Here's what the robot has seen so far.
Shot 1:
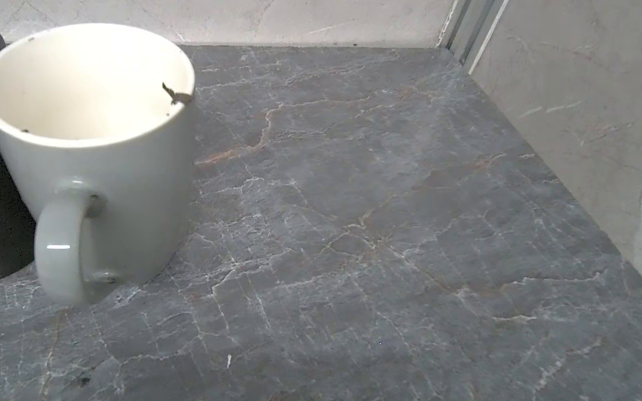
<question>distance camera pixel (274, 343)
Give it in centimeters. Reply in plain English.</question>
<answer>Around 20.5 cm.</answer>
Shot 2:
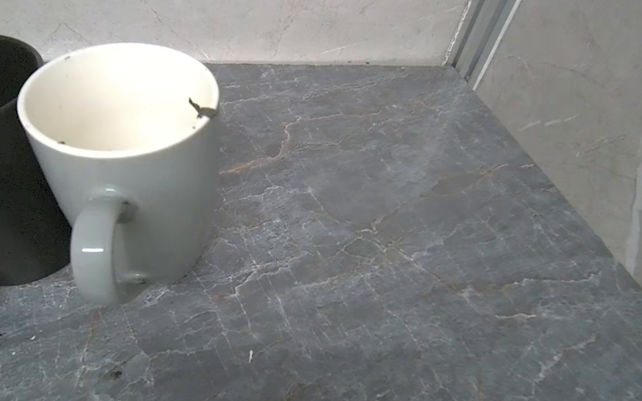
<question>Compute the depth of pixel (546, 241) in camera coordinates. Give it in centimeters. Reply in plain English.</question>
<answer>29.8 cm or so.</answer>
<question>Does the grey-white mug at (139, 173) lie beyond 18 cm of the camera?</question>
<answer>Nope</answer>
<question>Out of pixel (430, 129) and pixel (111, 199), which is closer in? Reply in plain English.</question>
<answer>It's pixel (111, 199).</answer>
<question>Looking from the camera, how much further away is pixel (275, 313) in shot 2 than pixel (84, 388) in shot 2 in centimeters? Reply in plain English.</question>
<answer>5.0 cm farther.</answer>
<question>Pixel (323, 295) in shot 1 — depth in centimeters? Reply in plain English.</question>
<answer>That's 23.2 cm.</answer>
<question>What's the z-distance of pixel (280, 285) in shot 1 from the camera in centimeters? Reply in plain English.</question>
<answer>Its depth is about 22.9 cm.</answer>
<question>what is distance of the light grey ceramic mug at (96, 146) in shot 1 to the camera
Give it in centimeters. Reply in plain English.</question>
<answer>12.8 cm or so.</answer>
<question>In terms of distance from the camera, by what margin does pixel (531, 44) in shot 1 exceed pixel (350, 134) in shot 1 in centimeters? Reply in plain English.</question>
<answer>Looks like 10.8 cm.</answer>
